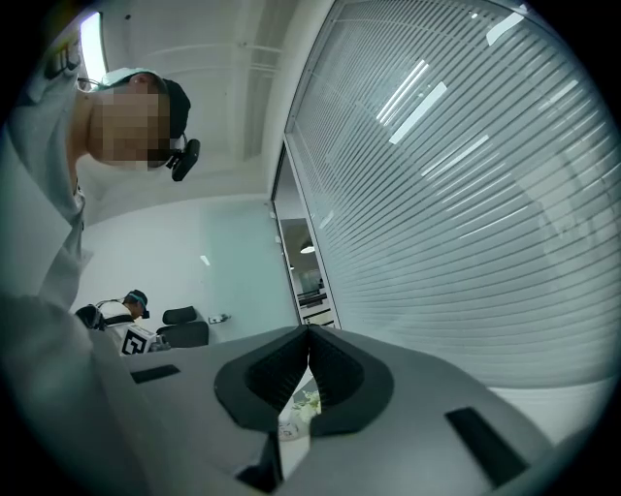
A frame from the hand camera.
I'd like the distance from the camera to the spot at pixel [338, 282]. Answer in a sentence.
Measured from the camera, the spot at pixel [338, 282] is 67.8 cm away.
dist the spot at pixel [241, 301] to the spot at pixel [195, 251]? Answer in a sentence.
The estimated distance from the spot at pixel [195, 251] to the spot at pixel [241, 301] is 75.5 cm.
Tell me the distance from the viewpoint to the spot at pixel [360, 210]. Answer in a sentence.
The distance between the lens and the spot at pixel [360, 210] is 50.8 cm.
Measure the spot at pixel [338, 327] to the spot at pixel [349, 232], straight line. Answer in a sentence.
The spot at pixel [338, 327] and the spot at pixel [349, 232] sit about 48.6 cm from each other.
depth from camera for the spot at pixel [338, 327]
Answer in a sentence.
The spot at pixel [338, 327] is at a depth of 69.5 cm.
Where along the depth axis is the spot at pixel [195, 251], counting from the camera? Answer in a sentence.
Along the camera's viewing axis, the spot at pixel [195, 251] is 135.4 cm out.
